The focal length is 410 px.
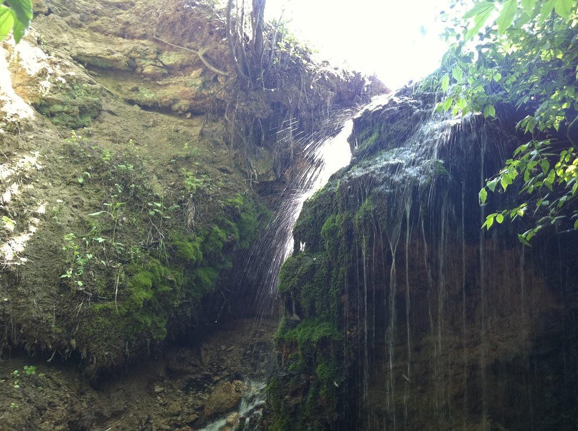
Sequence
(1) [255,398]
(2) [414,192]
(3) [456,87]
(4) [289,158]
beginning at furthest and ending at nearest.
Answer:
(4) [289,158]
(1) [255,398]
(2) [414,192]
(3) [456,87]

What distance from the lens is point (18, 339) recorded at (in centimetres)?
482

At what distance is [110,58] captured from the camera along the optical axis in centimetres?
855

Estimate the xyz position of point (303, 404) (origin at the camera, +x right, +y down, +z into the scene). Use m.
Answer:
(0.17, 2.20, 4.82)

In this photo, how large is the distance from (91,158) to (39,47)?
8.63 ft

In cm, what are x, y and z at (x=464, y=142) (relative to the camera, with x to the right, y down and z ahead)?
(221, -92, 522)

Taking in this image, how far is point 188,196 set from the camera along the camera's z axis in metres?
7.17

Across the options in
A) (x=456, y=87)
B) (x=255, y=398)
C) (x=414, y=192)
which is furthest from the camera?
(x=255, y=398)

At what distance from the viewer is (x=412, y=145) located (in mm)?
5754

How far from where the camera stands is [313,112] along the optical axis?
9.66 m

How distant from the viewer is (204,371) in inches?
251

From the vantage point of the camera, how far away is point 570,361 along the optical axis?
180 inches

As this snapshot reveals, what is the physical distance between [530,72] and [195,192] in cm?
522

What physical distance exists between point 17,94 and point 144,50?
122 inches

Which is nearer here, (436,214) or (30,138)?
(436,214)

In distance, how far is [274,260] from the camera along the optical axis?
7.27 metres

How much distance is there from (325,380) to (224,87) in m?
6.50

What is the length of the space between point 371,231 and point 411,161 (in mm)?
1085

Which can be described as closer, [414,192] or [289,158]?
[414,192]

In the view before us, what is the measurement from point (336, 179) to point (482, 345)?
2.93 meters

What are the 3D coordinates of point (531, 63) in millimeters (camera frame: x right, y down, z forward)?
(2624, -1646, 4477)

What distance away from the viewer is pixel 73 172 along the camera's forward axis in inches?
251

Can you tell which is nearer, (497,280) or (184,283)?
(497,280)
